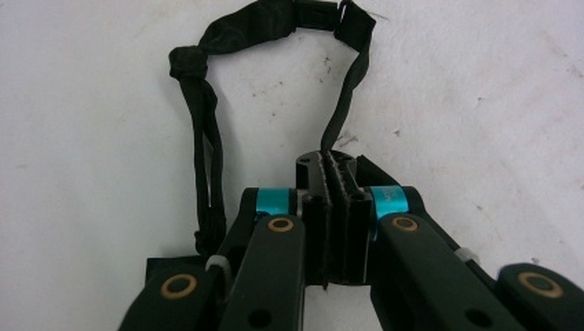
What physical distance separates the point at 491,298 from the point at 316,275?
43mm

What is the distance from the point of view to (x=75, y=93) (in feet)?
0.418

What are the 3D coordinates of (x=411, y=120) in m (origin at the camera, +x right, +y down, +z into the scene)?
(0.049, -0.018, 0.123)

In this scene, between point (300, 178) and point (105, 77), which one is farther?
point (105, 77)

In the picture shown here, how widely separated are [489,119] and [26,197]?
19.1 cm

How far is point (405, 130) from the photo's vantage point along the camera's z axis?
0.122 metres

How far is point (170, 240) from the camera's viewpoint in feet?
0.379

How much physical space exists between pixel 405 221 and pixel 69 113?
0.451 ft

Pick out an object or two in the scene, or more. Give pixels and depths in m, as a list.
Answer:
- thin black strap (207, 159): 0.121 m

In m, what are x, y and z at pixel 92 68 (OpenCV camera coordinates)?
(-0.087, -0.042, 0.129)

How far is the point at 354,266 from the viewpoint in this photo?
0.081m

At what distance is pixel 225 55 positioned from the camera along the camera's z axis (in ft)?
0.425

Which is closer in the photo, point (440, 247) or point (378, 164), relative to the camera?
point (440, 247)

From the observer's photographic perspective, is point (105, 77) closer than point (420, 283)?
No

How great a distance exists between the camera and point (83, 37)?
0.132 m

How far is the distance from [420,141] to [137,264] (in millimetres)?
121

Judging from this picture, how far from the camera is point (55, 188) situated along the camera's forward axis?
12.0cm

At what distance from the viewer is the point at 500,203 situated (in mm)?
116
